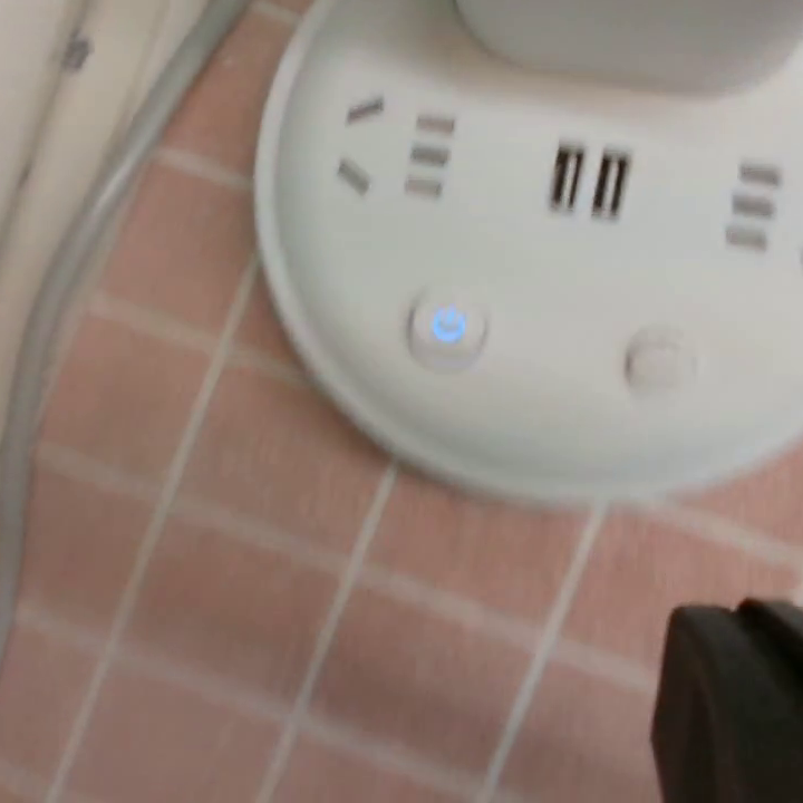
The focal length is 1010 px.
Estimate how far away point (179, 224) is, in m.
0.239
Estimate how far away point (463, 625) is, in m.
0.238
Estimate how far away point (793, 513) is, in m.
0.229
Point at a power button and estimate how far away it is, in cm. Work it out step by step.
Location: (446, 319)
Edges: (410, 328), (485, 339)
Apparent size = √((485 - 410)² + (339 - 328)²) = 76 px
Actual size ≈ 1.5 cm
Depth = focal length × actual size / apparent size = 1010 × 1.5 / 76 = 19.9 cm
